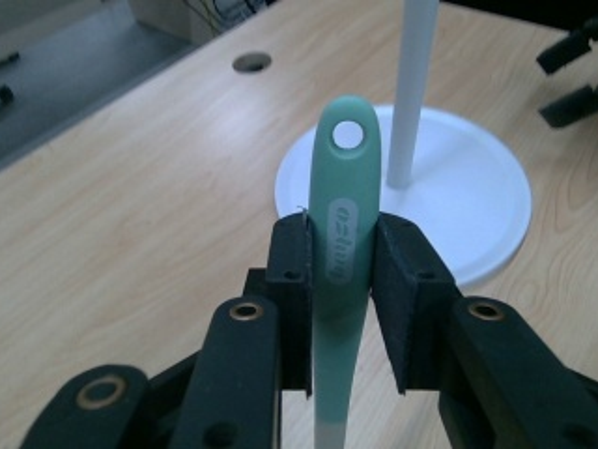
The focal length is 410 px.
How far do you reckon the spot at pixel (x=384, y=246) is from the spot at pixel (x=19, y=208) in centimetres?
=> 40.7 cm
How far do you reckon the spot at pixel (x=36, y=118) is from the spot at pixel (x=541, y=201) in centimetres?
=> 173.3 cm
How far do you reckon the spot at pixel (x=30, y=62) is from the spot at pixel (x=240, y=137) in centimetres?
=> 189.5 cm
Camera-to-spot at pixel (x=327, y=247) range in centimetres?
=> 9.9 cm
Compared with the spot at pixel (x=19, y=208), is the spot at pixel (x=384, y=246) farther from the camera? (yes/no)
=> no
